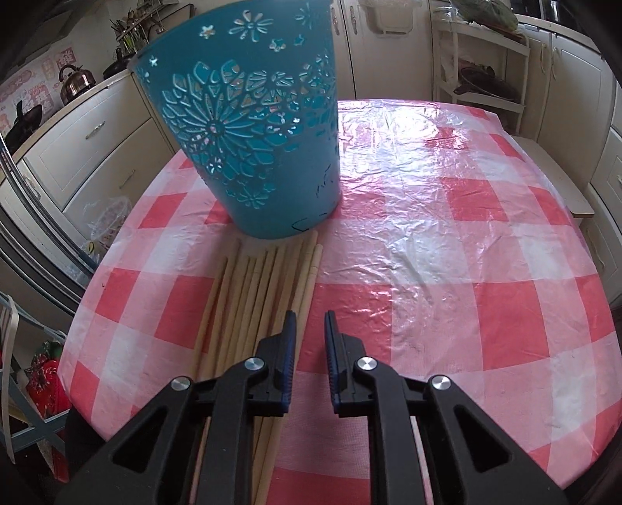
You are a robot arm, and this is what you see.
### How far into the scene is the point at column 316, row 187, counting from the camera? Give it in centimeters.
15.8 centimeters

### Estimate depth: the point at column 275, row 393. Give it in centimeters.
6.8 centimeters

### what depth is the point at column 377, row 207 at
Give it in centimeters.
18.3 centimeters

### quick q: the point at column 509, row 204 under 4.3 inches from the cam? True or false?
false

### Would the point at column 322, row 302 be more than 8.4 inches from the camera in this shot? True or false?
false

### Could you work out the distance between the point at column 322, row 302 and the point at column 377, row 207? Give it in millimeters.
91 millimeters

